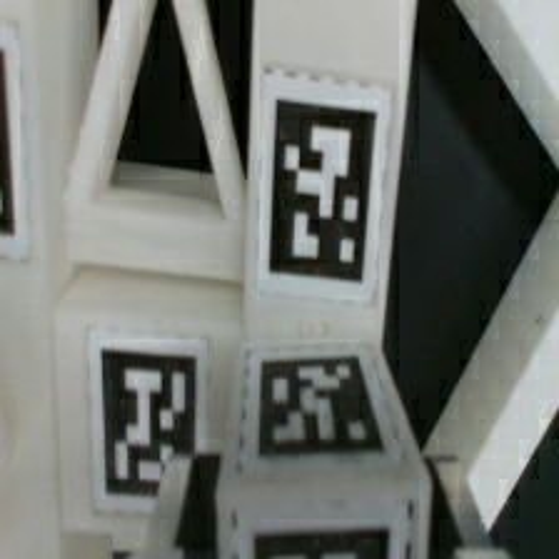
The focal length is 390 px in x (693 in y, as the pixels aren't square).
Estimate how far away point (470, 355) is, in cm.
19.5
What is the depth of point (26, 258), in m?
0.08
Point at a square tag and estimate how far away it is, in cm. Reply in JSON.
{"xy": [325, 140], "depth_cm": 7.3}
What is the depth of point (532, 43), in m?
0.14
